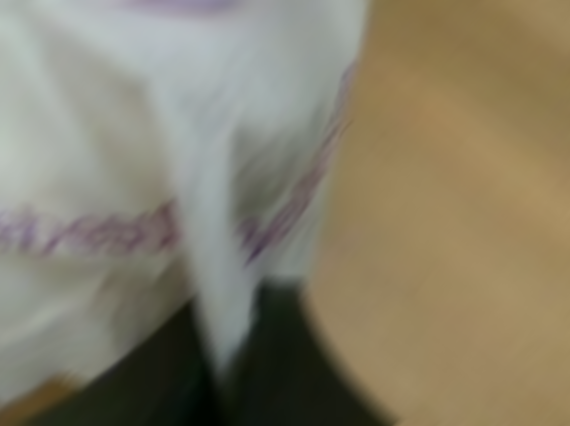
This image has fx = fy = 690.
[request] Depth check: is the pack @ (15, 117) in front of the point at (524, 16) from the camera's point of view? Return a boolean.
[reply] True
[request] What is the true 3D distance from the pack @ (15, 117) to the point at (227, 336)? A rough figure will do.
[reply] Roughly 5 centimetres.
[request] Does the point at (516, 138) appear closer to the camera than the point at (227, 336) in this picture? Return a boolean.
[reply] False
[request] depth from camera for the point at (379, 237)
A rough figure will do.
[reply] Roughly 21 centimetres.
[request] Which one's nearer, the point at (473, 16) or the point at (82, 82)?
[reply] The point at (82, 82).
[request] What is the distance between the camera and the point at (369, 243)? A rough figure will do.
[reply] Roughly 21 centimetres.
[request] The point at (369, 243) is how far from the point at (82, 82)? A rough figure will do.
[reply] Roughly 12 centimetres.
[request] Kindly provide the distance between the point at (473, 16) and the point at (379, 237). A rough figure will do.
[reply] Roughly 13 centimetres.
